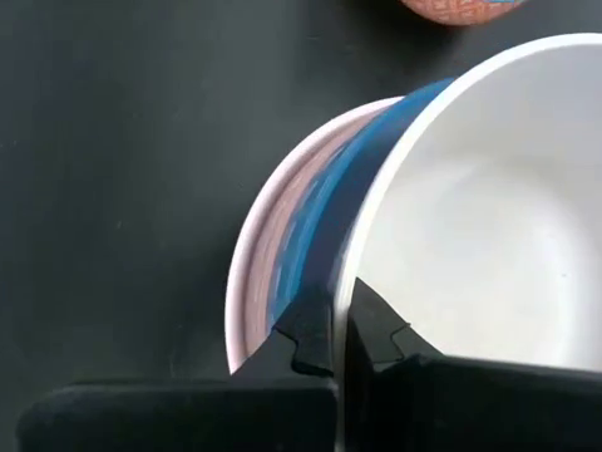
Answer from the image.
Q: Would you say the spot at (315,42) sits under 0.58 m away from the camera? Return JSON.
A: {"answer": true}
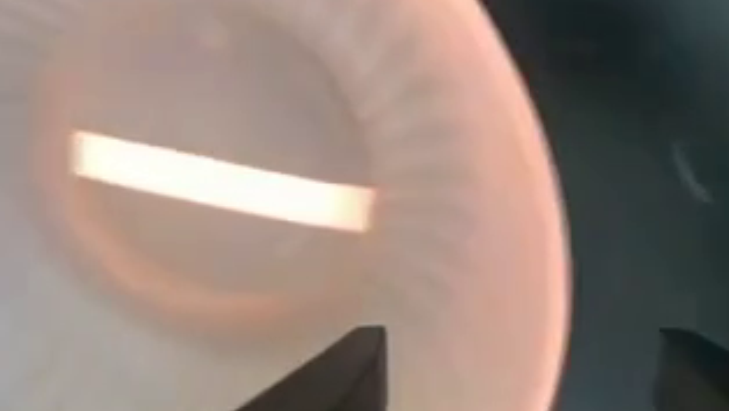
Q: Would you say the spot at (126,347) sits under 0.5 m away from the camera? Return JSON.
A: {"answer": true}
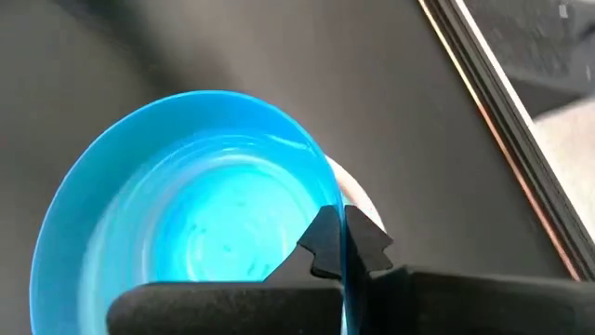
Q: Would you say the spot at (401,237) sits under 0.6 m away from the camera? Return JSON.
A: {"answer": true}
